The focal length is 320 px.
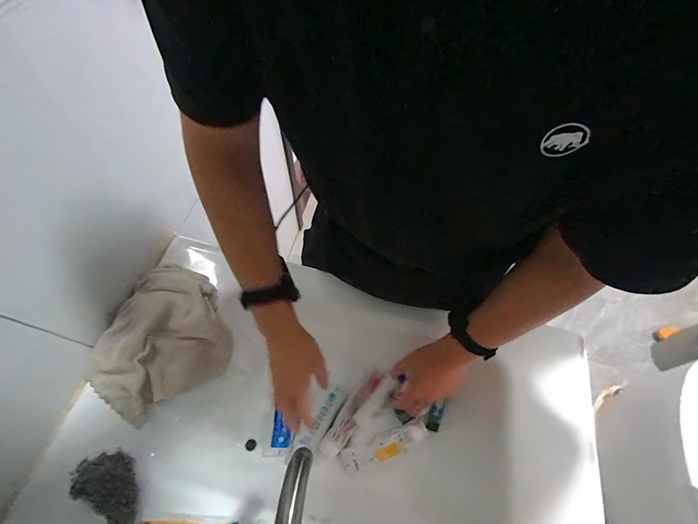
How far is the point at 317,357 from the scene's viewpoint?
0.478m

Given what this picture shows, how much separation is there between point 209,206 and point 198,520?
1.357 feet

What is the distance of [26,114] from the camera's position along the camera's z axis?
1.152 ft

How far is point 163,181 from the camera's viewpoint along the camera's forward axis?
56.3 centimetres

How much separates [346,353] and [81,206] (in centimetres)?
58.1

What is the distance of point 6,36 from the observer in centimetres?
31.7

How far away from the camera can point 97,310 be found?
20.72 inches

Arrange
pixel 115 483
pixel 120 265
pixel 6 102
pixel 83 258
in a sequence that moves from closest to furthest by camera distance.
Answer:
pixel 6 102 < pixel 115 483 < pixel 83 258 < pixel 120 265

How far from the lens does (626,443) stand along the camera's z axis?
1.133 meters

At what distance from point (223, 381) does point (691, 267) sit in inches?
26.49

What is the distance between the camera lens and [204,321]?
0.558 meters

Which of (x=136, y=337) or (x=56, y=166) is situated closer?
(x=56, y=166)

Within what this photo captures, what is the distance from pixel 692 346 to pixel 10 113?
2088 millimetres

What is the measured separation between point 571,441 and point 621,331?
4.434ft

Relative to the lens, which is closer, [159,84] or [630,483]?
[159,84]

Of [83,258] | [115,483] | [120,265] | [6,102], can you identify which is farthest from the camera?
[120,265]

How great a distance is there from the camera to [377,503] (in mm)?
551

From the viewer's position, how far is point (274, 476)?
1.881 feet

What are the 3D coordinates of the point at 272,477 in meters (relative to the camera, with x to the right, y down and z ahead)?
(-0.138, 0.389, 0.570)

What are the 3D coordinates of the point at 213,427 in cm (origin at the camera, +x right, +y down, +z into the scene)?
(-23.9, 29.2, 55.9)

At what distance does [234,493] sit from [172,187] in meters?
0.541

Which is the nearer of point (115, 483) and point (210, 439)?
point (115, 483)

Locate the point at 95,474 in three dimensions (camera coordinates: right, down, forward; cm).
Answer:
(-34.9, 29.2, 43.5)
